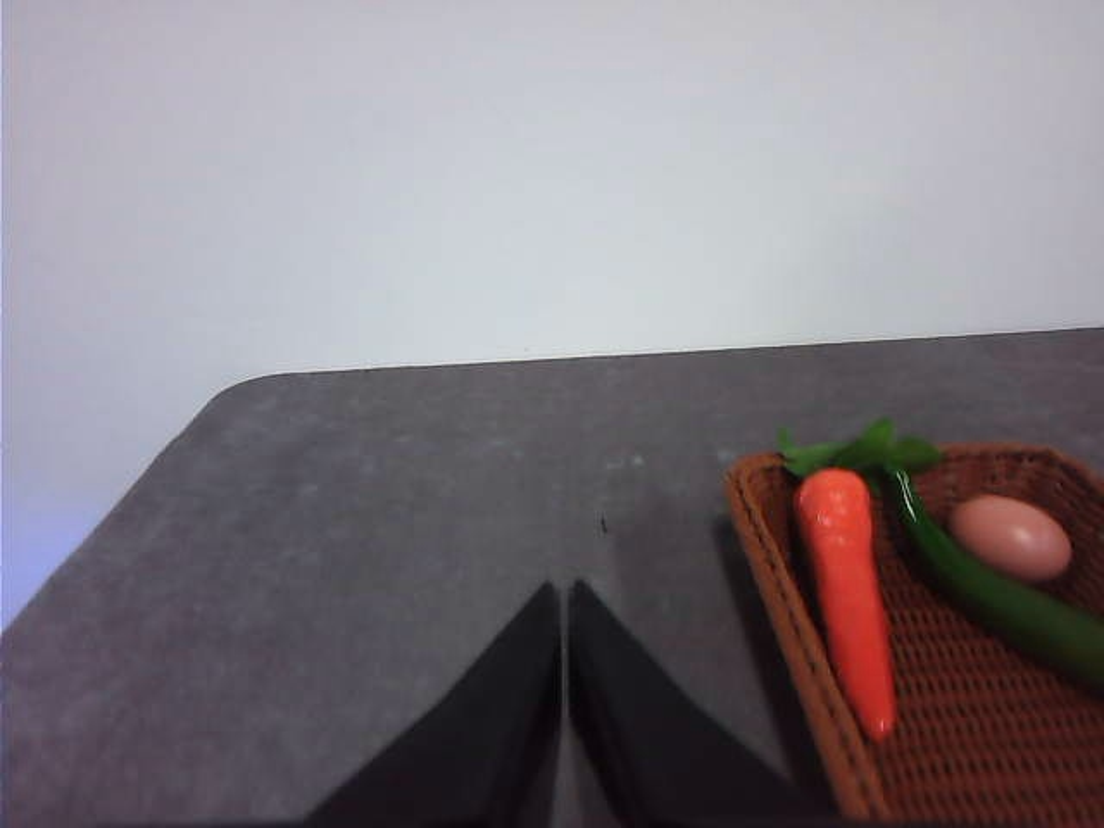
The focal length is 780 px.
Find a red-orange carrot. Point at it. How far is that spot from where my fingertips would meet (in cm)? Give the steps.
Where the fingertips would meet: at (571, 603), depth ≈ 12.3 cm
Red-orange carrot: at (834, 495), depth ≈ 40.4 cm
Forward = object depth − fingertip depth = 40.4 − 12.3 = 28.1 cm
Right of the fingertips ≈ 13.7 cm
Down from the fingertips ≈ 1.2 cm
Distance = √(forward² + right² + down²) = √(28.1² + 13.7² + 1.2²) = 31.3 cm
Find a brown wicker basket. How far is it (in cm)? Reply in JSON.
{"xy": [994, 742], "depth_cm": 33.3}
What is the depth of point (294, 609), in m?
0.458
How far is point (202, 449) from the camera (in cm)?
64.4
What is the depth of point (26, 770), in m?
0.364
